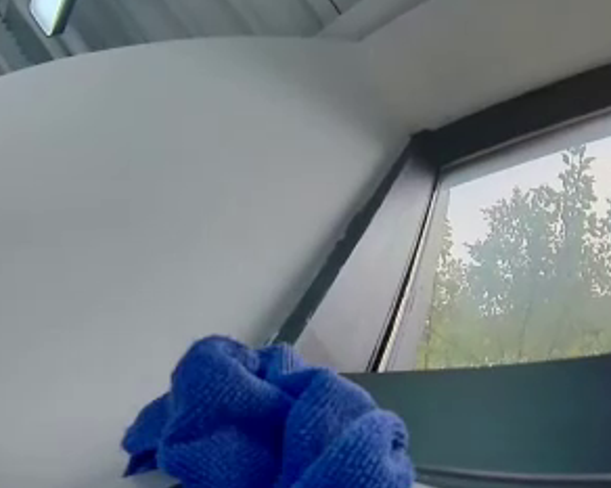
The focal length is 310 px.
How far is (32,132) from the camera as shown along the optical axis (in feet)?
0.512

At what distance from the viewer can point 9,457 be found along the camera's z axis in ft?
0.301

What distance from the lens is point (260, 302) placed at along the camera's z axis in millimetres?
256

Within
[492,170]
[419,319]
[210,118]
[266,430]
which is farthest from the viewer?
[492,170]

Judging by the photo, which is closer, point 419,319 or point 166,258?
point 166,258

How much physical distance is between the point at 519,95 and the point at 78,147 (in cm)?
86.3

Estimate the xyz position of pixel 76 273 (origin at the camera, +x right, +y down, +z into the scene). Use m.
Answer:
(-0.131, 0.012, 0.154)

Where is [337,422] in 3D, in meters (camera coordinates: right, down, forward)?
(0.010, 0.047, 0.075)

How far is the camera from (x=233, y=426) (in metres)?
0.080

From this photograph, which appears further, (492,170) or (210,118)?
(492,170)

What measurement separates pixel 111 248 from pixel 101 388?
0.086m

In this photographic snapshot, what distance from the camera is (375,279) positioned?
1.134ft

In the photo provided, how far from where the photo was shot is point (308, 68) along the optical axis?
1.596 ft

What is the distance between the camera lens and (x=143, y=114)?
0.226 meters

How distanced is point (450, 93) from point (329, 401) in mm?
856

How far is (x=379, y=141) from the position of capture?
617 mm

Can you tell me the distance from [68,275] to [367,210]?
364mm
